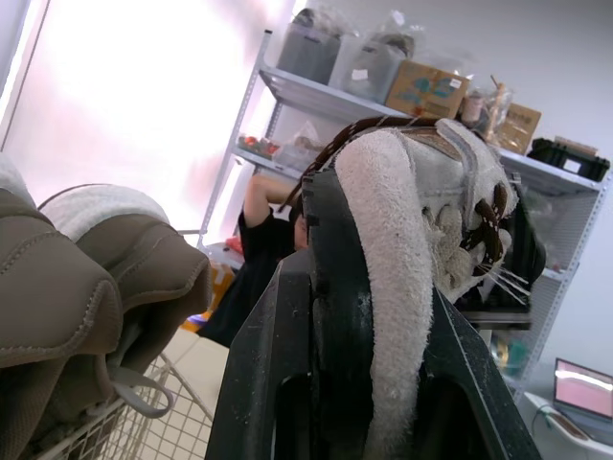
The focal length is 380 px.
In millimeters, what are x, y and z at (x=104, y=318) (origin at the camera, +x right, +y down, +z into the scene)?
(-67, 30, 124)

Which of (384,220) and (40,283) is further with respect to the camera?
(40,283)

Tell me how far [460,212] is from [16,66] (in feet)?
3.638

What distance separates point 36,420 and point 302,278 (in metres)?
0.137

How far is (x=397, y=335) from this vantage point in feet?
0.191

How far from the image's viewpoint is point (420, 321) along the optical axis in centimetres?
5.9

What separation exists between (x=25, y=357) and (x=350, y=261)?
100 mm

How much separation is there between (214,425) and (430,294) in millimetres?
39

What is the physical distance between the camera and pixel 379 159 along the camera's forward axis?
0.077 metres

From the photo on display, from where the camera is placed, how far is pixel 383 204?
2.70 inches

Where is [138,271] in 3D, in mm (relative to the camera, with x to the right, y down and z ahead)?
(-84, 21, 186)

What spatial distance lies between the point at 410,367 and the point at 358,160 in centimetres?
4.2

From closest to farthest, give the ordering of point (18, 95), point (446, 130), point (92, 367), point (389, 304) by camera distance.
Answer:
point (389, 304) < point (446, 130) < point (92, 367) < point (18, 95)

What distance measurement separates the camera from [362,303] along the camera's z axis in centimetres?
6.1

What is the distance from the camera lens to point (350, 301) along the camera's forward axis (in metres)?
0.061

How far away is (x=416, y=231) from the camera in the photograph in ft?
0.216

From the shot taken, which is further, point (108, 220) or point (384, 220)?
point (108, 220)

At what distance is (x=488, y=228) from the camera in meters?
0.110

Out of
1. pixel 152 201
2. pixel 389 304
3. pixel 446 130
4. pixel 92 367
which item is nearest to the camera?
pixel 389 304

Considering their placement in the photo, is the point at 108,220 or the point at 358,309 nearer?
the point at 358,309

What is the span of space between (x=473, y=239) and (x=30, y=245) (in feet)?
0.455

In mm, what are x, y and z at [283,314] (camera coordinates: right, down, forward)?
(-4, 14, 63)

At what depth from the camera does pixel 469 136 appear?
0.377 ft
